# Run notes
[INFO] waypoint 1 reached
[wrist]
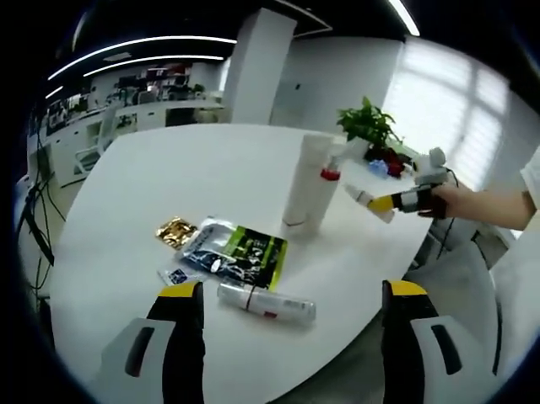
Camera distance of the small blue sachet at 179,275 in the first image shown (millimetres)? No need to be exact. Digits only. 205
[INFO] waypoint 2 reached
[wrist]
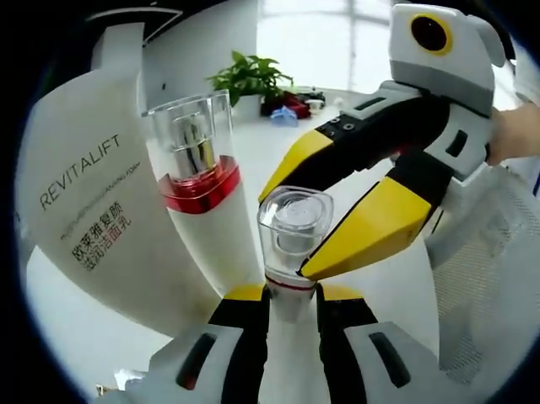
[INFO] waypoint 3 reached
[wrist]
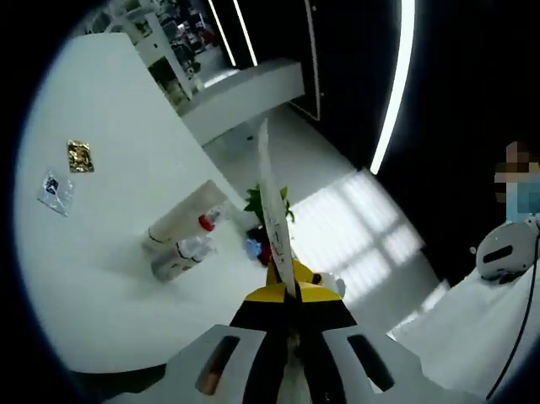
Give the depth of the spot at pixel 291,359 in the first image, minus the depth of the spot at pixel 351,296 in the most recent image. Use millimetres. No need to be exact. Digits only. -1864
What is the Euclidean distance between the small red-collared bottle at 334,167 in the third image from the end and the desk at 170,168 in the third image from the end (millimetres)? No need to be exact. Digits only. 444
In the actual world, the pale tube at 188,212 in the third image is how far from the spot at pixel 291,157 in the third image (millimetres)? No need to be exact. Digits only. 2863
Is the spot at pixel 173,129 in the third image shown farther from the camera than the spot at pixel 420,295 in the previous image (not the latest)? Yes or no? yes
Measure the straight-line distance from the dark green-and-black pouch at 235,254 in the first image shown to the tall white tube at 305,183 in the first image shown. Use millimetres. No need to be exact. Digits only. 153
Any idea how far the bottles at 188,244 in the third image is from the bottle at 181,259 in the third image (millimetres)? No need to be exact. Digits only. 30
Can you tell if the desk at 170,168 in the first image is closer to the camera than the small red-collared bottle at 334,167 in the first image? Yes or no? no
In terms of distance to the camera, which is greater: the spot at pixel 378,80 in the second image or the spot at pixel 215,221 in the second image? spot at pixel 378,80 in the second image
